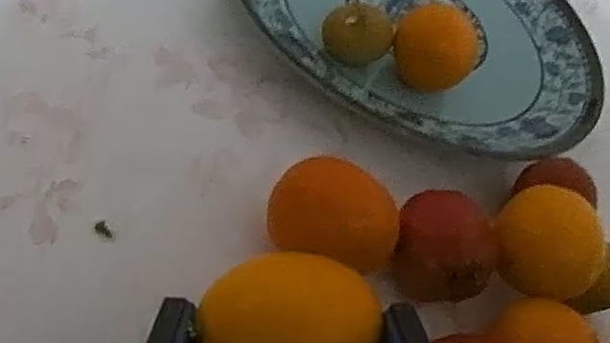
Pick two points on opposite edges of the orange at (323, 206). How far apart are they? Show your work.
True size ≈ 3.4 cm
Edge pixels: (271, 192), (398, 228)
Size in pixels = sqrt((398 - 271)^2 + (228 - 192)^2) = 132 px
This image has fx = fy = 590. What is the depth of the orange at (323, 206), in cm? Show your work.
Depth = focal length * true size / size in pixels = 590 * 3.4 / 132 = 15.2 cm
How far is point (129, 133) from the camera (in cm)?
17.6
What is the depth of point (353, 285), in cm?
11.4
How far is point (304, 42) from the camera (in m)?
0.21
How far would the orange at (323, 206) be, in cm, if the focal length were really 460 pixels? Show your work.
Depth = focal length * true size / size in pixels = 460 * 3.4 / 132 = 11.8 cm
